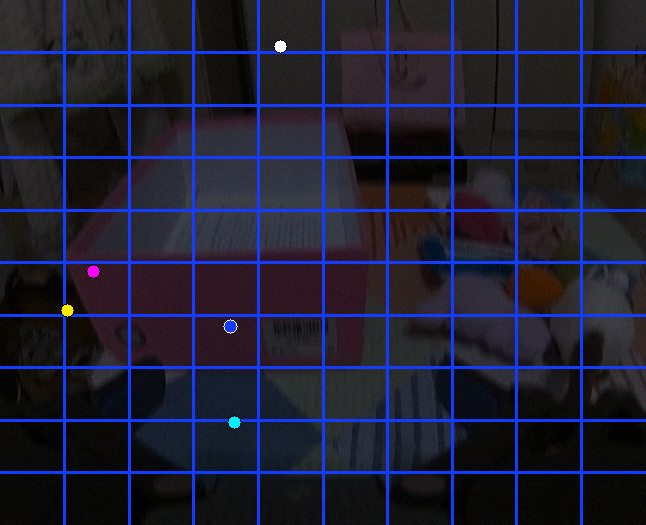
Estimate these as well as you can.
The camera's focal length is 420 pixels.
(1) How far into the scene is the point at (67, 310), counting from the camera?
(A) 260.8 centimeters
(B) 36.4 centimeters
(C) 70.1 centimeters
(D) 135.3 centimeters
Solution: (D)
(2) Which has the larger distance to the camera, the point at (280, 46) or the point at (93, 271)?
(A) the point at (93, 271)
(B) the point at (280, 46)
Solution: (B)
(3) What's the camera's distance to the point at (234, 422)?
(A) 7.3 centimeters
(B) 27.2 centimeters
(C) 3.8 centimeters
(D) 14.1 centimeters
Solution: (B)
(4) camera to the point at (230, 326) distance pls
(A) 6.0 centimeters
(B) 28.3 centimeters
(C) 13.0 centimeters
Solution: (B)
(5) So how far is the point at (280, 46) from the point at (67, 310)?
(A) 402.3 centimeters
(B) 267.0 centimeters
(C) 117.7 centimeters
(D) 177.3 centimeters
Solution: (C)
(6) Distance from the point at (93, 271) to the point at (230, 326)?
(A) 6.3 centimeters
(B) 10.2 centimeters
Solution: (B)
